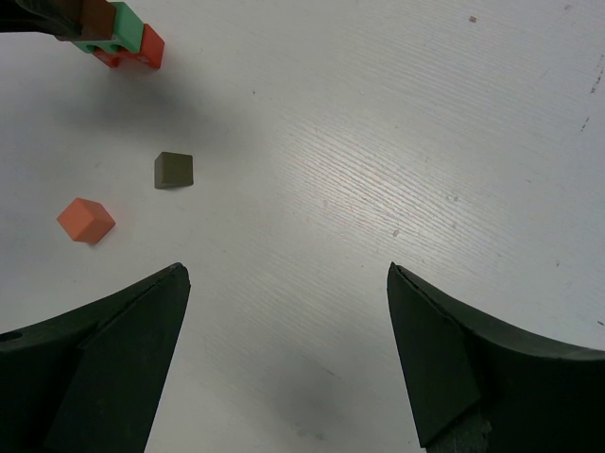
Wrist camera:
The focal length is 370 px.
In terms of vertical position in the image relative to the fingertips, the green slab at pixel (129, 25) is further up.
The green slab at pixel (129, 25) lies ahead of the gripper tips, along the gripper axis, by 0.26 m.
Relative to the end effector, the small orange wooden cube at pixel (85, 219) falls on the left.
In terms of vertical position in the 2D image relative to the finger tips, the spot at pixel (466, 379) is further down.
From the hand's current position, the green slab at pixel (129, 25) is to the left.
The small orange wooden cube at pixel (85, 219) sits 0.33 m from the camera.
